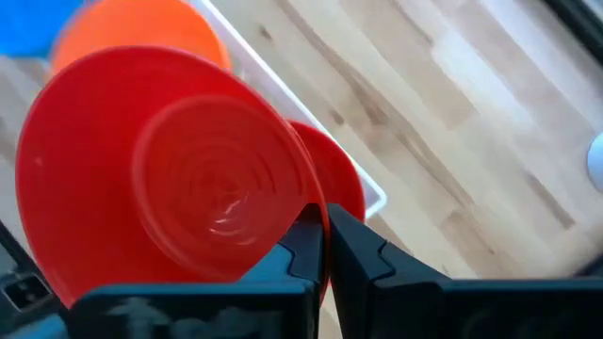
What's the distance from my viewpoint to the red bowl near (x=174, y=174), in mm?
~144 mm
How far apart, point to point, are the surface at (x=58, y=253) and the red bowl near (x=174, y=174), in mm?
~54 mm
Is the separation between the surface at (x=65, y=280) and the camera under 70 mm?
No
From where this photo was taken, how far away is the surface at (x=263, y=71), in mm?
~242 mm
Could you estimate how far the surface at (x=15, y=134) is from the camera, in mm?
~425 mm
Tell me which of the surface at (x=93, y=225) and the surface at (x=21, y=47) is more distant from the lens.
The surface at (x=21, y=47)
